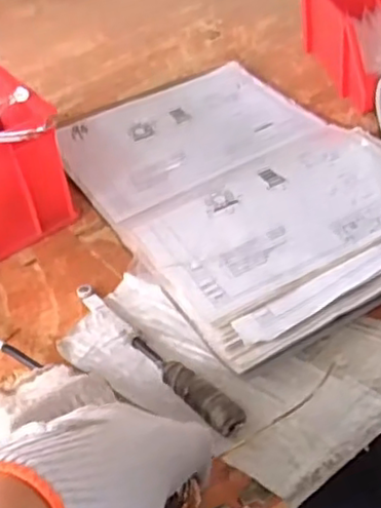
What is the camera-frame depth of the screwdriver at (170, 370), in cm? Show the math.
Opposite edges: (77, 293), (239, 428)
Real size across the line of sight ≈ 19.3 cm
Apparent size = √((239 - 77)² + (428 - 293)²) = 211 px
Focal length ≈ 700 px
Distance = focal length · real size / apparent size = 700 · 19.3 / 211 = 64.0 cm
